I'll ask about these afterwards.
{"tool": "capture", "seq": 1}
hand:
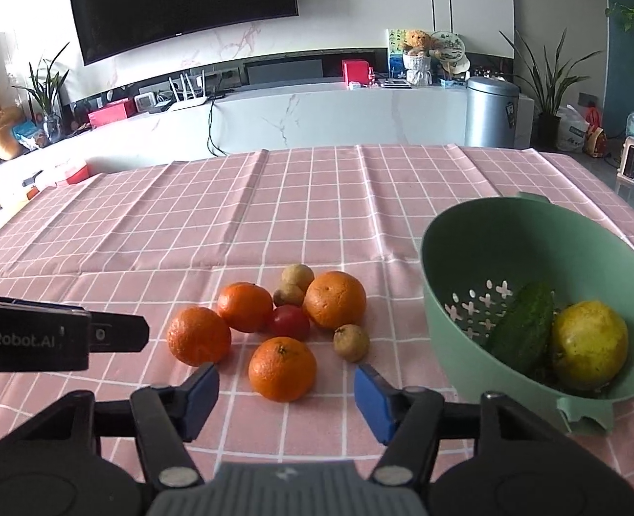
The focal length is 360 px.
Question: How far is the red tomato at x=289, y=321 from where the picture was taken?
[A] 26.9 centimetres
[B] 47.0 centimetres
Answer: A

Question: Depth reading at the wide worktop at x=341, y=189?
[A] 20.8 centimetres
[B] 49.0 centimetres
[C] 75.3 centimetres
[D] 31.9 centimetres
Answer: B

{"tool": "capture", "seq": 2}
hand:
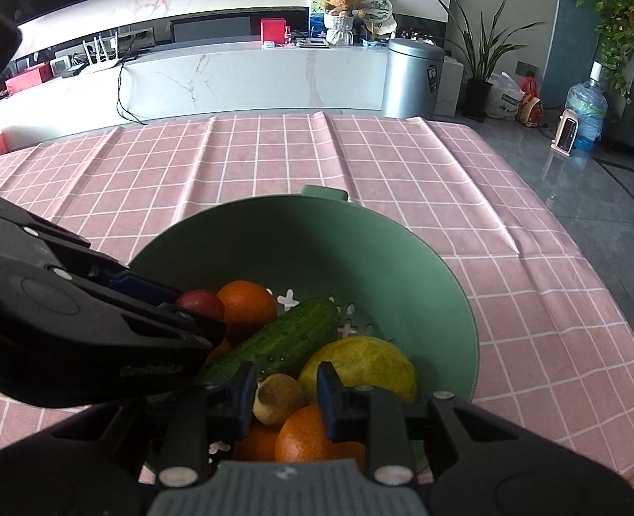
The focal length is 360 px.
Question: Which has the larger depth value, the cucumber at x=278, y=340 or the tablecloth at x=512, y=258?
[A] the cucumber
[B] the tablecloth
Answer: B

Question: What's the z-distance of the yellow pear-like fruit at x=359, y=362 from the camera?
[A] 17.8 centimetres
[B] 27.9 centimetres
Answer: A

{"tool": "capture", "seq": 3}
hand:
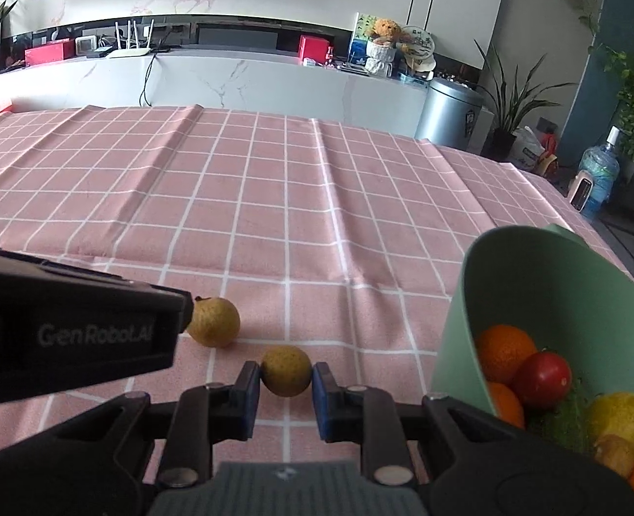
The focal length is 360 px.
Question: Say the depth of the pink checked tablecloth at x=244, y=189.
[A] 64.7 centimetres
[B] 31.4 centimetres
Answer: B

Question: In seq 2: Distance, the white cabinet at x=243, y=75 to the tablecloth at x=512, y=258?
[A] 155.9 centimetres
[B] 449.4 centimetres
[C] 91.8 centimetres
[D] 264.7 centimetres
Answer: A

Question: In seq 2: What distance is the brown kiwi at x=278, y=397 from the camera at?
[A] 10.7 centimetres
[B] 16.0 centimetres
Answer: B

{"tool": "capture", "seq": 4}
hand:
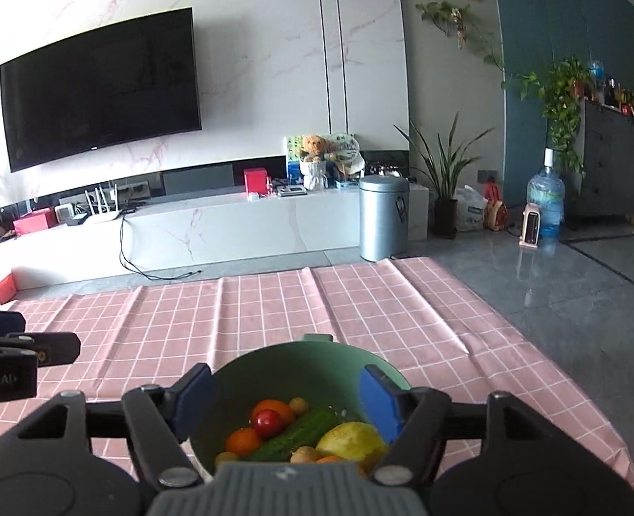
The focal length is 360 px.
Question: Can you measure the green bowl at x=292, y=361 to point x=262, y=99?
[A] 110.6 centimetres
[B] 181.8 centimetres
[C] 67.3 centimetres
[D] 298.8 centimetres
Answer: B

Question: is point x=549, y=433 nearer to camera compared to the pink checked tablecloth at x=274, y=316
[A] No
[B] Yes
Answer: B

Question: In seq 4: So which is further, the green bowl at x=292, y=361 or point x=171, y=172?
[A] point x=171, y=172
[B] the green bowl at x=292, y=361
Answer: A

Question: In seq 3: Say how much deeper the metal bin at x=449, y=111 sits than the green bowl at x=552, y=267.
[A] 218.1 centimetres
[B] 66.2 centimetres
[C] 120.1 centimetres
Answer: C

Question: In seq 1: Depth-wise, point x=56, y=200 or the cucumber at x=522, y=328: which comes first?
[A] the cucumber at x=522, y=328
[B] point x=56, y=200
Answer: A

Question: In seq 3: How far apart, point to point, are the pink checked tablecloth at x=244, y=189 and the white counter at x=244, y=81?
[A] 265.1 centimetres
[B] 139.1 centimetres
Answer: B

